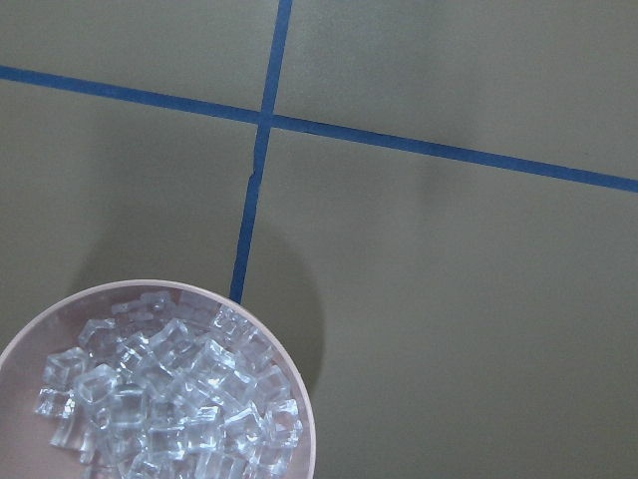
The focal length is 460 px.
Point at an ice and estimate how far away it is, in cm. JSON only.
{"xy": [67, 364], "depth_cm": 31.4}
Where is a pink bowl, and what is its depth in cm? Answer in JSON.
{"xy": [27, 456], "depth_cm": 30.3}
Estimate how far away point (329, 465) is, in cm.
37.7
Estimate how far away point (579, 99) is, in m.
0.374
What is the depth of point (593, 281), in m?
0.381
